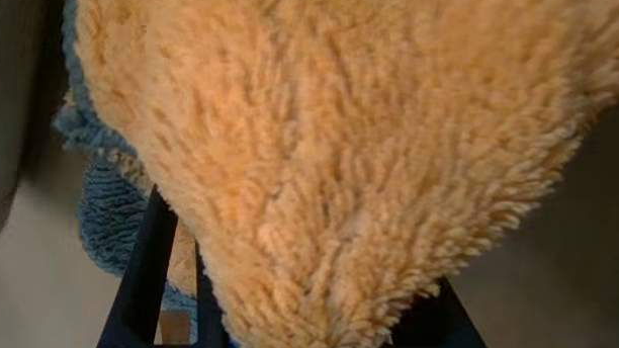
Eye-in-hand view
> I want to know how far the point at column 551, row 259 is from the point at column 46, row 195.
1) 24 centimeters 2) 14 centimeters 3) 40 centimeters
1
> Tell which is farther away: the point at column 544, row 260 or the point at column 46, row 195.
1) the point at column 544, row 260 2) the point at column 46, row 195
2
> depth from camera for the point at column 558, row 231
1) 26 centimeters 2) 15 centimeters
2
> Who's closer to the camera, the point at column 41, row 157 or the point at column 551, row 259?
1) the point at column 41, row 157 2) the point at column 551, row 259
2
